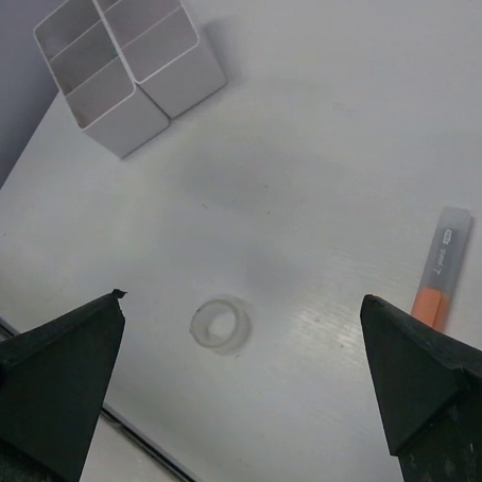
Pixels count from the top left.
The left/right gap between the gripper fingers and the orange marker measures 15.4 centimetres right.
